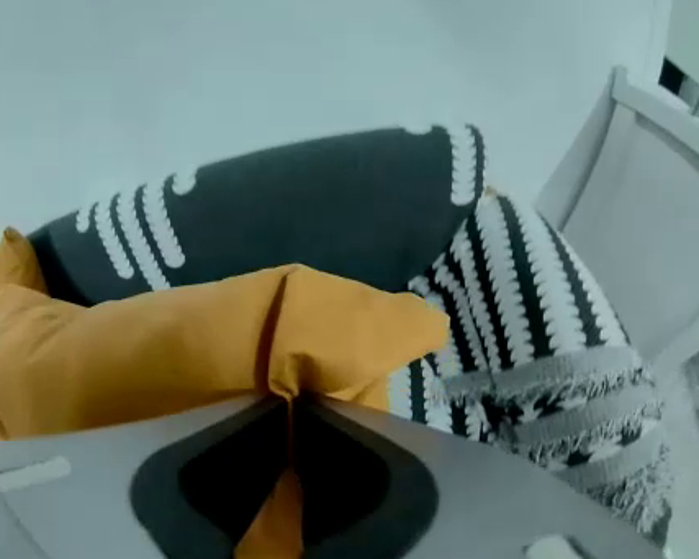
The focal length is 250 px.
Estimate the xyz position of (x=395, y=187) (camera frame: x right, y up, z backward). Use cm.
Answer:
(7.3, 14.0, -37.3)

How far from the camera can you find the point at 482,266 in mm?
369

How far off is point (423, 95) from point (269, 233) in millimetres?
335

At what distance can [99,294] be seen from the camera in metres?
0.400

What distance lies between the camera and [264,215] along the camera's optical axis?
0.367m

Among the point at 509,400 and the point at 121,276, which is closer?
the point at 509,400

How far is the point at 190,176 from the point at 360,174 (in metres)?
0.274

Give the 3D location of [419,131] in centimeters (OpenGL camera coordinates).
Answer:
(11.7, 22.6, -35.6)

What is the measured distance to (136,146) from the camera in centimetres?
29.1

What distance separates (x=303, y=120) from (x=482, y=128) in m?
0.317

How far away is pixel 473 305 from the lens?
1.276 ft

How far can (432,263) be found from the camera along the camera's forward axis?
0.451 meters

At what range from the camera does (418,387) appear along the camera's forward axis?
378mm

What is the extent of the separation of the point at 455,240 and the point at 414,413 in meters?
0.283

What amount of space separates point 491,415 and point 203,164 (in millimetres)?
598

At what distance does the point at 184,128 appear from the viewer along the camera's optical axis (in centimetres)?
29.9

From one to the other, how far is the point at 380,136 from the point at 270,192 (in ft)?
0.623

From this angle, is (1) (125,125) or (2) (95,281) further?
(2) (95,281)

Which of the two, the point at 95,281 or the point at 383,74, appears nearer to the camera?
the point at 383,74

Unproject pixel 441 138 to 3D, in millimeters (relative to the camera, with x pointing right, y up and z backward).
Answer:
(149, 215, -355)

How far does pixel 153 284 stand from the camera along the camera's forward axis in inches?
15.78
